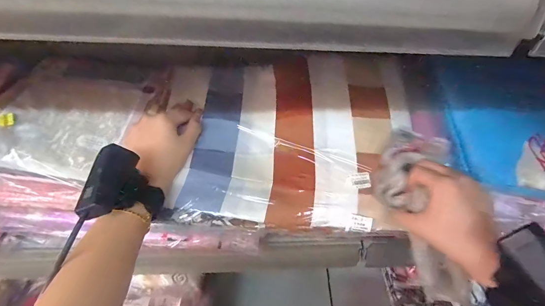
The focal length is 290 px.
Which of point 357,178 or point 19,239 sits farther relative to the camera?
point 19,239

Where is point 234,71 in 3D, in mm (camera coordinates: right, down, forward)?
(-57, -126, 447)

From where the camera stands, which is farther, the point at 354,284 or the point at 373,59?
the point at 354,284

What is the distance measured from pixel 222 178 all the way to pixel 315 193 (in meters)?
0.131

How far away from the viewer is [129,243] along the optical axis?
0.279m

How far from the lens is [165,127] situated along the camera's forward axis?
0.352m

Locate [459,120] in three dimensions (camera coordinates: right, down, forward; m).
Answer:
(0.265, -0.046, 0.395)

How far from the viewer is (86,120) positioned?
42.6cm

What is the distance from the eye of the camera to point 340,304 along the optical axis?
2.193 feet

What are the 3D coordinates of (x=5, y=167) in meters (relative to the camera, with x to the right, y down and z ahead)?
(-0.321, 0.017, 0.371)

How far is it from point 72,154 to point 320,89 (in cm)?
34.2

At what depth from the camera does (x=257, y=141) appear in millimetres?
402

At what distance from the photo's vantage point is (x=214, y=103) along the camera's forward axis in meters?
0.446

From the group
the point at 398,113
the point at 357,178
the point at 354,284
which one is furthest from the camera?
the point at 354,284

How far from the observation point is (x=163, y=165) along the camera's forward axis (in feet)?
1.153

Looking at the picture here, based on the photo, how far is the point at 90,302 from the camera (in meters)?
0.241

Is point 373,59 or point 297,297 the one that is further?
point 297,297

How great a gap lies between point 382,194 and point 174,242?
0.302 m

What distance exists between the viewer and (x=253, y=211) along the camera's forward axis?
13.83 inches

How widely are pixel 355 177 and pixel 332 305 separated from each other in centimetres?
45.3

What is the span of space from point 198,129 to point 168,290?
35.9cm

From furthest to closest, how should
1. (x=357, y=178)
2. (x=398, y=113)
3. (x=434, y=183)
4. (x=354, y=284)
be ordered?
(x=354, y=284) → (x=398, y=113) → (x=357, y=178) → (x=434, y=183)

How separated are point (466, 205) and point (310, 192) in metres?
0.163
